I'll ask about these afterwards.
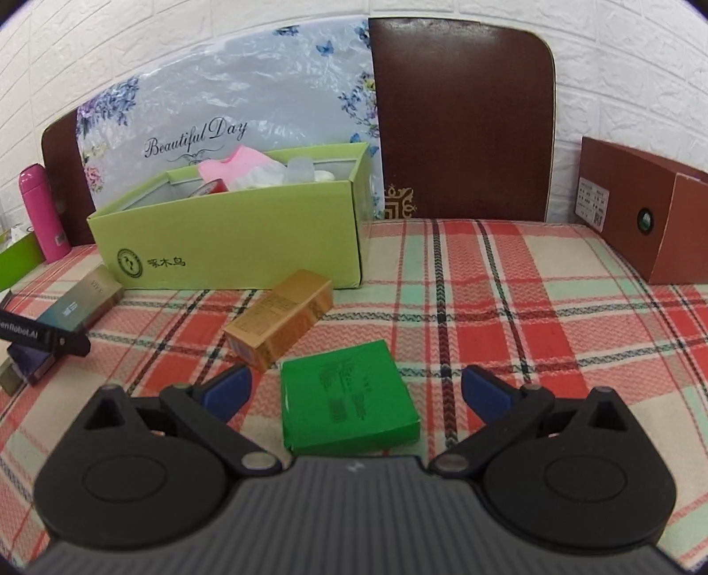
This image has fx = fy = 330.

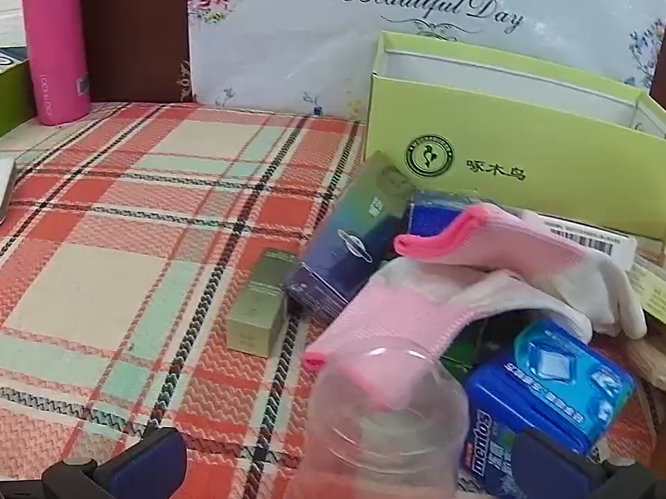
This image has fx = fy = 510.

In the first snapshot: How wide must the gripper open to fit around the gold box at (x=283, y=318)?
39mm or so.
